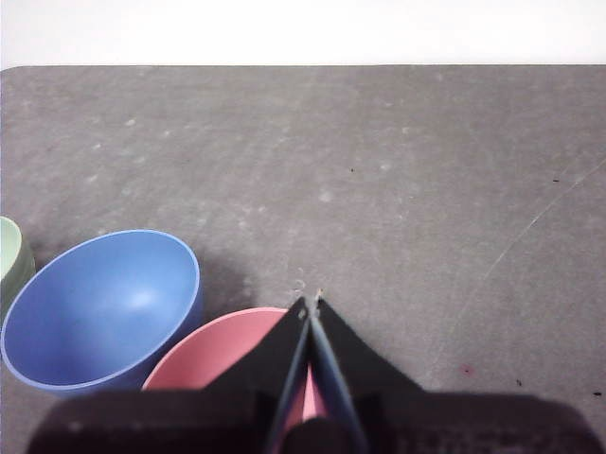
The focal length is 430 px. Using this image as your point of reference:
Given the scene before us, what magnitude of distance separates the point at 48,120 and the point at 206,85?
0.26 metres

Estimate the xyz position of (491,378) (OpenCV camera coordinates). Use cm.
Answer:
(13.6, 11.5, 32.3)

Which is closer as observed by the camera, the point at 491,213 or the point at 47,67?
the point at 491,213

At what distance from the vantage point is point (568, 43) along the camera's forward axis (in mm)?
638

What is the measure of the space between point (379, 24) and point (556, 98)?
0.938 ft

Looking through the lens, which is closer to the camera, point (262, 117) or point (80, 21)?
point (262, 117)

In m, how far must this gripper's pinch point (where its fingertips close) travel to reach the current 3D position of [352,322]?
0.25

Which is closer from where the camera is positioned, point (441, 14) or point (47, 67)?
point (441, 14)

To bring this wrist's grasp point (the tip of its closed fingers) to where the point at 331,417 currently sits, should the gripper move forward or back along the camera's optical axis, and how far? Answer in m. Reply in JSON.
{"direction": "back", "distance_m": 0.040}

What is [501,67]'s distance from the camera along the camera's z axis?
0.67 m

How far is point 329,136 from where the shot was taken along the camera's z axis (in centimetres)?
58.0

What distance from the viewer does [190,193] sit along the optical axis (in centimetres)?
52.4

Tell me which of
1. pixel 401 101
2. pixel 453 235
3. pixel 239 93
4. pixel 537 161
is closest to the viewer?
pixel 453 235

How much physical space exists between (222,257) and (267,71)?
43.2 centimetres

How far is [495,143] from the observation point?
529mm

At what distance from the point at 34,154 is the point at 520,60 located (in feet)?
2.45

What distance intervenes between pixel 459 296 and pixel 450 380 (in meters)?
0.08

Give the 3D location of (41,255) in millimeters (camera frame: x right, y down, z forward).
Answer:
(-296, 33, 471)

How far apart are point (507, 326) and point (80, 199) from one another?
0.50m

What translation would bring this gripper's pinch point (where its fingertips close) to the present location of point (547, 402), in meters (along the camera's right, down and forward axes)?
(0.032, -0.002, -0.076)

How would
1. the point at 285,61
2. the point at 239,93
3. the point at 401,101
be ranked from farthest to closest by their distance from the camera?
the point at 285,61
the point at 239,93
the point at 401,101

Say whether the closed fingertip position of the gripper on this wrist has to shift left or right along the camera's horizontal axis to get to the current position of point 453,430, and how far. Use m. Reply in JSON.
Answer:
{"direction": "right", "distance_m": 0.018}

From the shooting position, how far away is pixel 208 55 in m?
0.78

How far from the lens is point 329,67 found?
0.74 meters

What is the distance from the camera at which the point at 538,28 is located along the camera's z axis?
0.63 m

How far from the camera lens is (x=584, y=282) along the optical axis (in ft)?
1.22

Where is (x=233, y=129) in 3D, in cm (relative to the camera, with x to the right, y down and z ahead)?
(-11.2, -14.1, 62.1)
